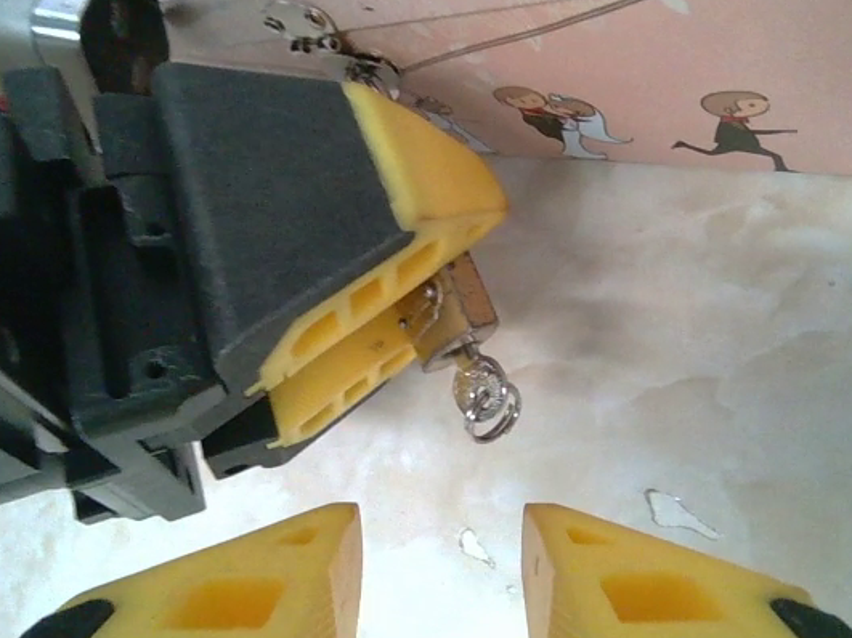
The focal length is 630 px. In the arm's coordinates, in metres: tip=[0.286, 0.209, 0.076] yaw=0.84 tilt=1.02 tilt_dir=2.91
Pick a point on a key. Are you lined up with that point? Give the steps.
Key: at (462, 356)
Going straight down, the gripper lands at: (619, 542)
Offset right in the image ~ -0.016 m
Offset up in the image ~ 0.038 m
Image right, in the arm's axes = (cos(yaw), sin(yaw)) = (cos(0.84), sin(0.84)) = (0.667, 0.745)
Image up, in the arm's axes = (-sin(yaw), cos(yaw)) = (-0.745, 0.667)
Move = offset right * image right + offset up * image up = -0.016 * (0.667, 0.745) + 0.038 * (-0.745, 0.667) = (-0.039, 0.013) m
New position = tip + move = (0.286, 0.209) + (-0.039, 0.013) = (0.247, 0.222) m
Length of the move = sqrt((-0.039)**2 + 0.013**2) = 0.041 m
Lined up (within 0.02 m)? 0.041 >= 0.02, so no
